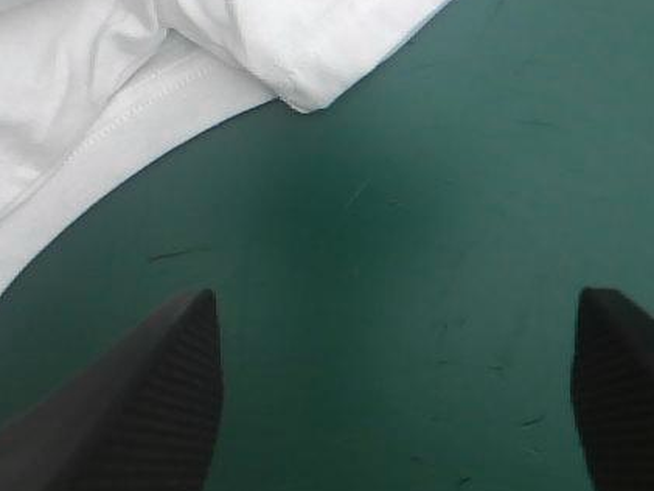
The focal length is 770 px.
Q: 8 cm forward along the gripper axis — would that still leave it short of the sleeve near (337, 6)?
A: yes
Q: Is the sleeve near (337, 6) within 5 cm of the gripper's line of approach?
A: yes
